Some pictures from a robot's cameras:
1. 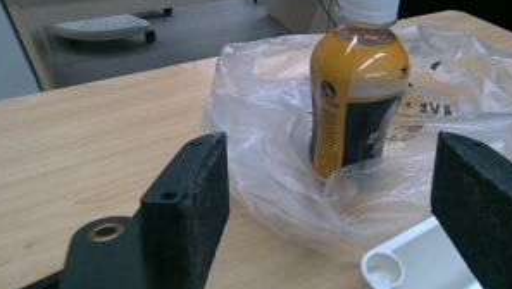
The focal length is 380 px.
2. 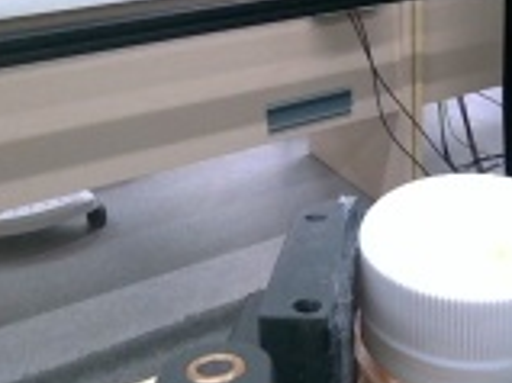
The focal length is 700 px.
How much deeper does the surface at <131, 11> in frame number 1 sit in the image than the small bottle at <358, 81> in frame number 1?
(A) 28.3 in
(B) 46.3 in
(B) 46.3 in
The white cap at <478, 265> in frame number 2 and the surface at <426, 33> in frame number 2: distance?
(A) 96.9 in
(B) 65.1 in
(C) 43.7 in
(B) 65.1 in
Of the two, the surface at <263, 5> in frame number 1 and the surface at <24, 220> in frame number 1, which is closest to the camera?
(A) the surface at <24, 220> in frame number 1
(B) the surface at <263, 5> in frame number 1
(A) the surface at <24, 220> in frame number 1
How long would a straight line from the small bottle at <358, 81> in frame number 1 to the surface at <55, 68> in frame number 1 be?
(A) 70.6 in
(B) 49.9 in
(A) 70.6 in
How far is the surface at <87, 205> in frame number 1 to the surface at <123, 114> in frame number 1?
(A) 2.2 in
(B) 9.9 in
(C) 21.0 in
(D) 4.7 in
(D) 4.7 in
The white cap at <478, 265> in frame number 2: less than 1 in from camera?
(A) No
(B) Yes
(A) No
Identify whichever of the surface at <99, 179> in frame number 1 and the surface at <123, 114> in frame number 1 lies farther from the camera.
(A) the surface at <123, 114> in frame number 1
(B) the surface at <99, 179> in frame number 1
(A) the surface at <123, 114> in frame number 1
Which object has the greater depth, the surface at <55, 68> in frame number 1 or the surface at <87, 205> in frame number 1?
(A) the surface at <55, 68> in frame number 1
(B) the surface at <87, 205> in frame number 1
(A) the surface at <55, 68> in frame number 1
